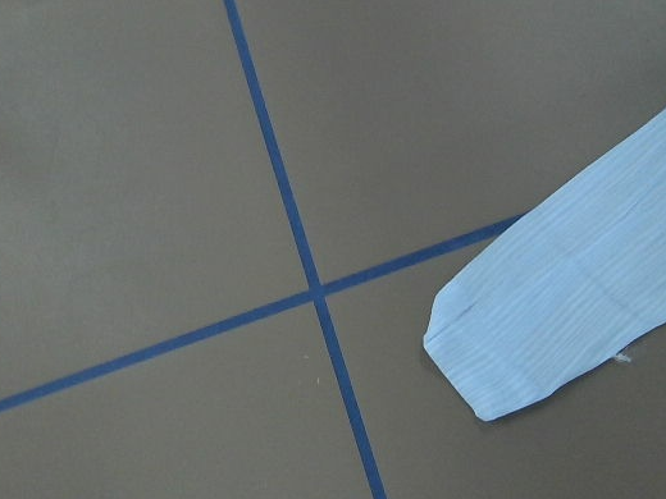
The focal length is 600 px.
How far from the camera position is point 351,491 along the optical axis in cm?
46.2

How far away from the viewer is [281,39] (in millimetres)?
551

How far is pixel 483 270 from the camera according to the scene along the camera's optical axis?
47.4cm

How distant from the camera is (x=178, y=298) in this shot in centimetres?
51.7

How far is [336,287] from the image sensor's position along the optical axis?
19.49 inches

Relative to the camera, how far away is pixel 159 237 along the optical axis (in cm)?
53.2

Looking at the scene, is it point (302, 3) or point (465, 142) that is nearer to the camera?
point (465, 142)

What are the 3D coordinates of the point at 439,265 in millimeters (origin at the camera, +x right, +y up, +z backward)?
(87, -13, -483)

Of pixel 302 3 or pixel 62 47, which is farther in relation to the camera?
pixel 62 47

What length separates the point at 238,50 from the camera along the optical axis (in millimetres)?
555

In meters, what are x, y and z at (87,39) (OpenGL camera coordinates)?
(-0.237, 0.203, -0.588)

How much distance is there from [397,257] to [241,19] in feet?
0.883

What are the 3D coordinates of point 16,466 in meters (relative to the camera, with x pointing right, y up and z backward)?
(-0.274, -0.188, -0.516)

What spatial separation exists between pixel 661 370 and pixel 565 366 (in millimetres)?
69

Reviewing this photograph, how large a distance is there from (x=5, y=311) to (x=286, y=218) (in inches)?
10.64

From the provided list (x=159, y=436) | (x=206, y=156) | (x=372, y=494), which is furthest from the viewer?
(x=206, y=156)

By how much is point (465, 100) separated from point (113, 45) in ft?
1.108

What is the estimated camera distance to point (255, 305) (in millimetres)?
503

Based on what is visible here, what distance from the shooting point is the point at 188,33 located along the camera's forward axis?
1.865ft

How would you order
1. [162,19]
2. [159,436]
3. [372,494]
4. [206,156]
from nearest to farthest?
[372,494]
[159,436]
[206,156]
[162,19]

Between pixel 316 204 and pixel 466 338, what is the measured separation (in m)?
0.168

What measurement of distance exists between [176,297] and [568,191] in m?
0.338
